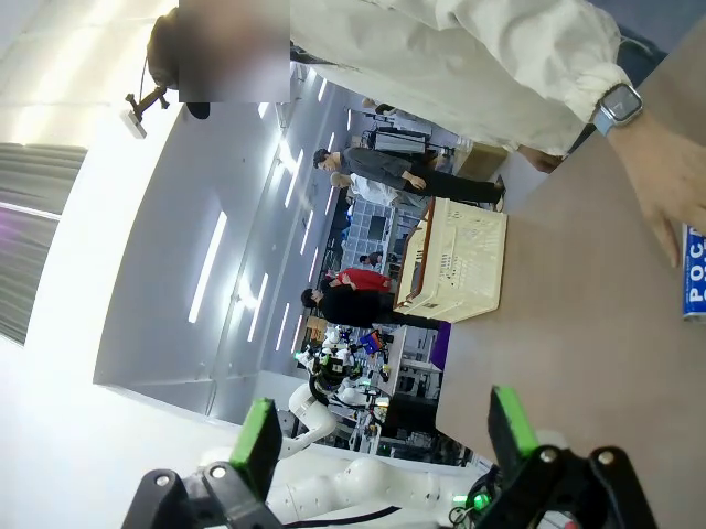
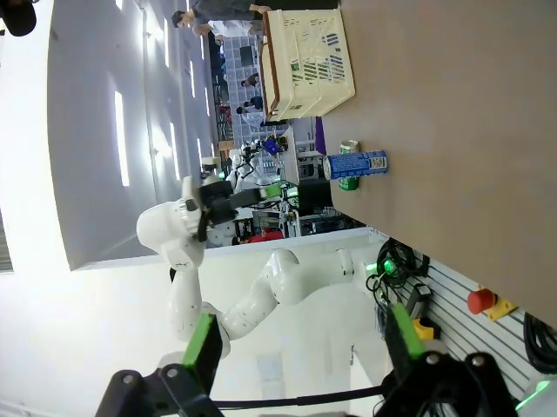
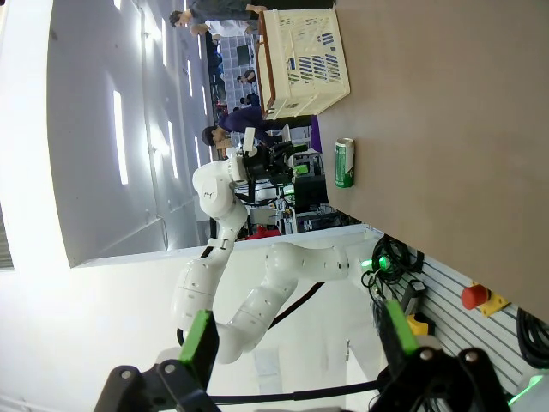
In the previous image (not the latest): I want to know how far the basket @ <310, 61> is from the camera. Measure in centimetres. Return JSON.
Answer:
{"answer_cm": 66}
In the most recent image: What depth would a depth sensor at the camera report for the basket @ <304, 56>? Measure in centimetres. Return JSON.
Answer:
{"answer_cm": 66}
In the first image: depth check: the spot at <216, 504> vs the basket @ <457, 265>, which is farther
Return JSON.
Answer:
{"answer": "basket @ <457, 265>"}
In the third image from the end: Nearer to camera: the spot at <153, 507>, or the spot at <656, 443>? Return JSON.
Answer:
{"answer": "spot at <153, 507>"}
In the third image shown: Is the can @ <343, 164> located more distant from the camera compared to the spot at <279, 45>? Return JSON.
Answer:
{"answer": true}
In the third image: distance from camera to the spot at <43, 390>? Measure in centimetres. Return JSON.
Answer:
{"answer_cm": 117}
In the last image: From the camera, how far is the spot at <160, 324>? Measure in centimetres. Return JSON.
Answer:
{"answer_cm": 113}
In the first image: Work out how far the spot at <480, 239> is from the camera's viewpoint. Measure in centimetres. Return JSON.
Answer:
{"answer_cm": 89}
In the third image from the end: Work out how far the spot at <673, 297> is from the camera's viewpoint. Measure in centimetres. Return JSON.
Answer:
{"answer_cm": 36}
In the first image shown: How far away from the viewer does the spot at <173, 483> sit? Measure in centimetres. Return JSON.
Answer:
{"answer_cm": 9}
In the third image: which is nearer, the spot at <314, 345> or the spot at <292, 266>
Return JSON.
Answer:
{"answer": "spot at <292, 266>"}
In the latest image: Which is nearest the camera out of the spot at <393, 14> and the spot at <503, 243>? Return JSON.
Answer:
{"answer": "spot at <503, 243>"}
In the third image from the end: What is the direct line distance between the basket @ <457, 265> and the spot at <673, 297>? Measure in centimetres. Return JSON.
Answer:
{"answer_cm": 54}
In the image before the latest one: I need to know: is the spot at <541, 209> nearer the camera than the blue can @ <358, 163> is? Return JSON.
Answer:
{"answer": true}
